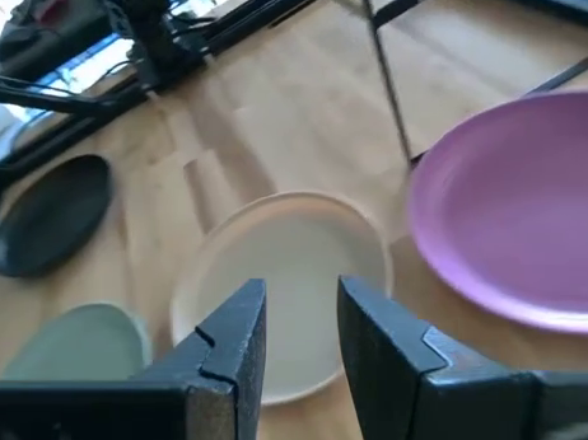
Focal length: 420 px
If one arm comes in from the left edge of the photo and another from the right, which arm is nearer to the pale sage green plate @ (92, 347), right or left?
Left
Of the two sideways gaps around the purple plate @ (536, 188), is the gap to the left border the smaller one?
No
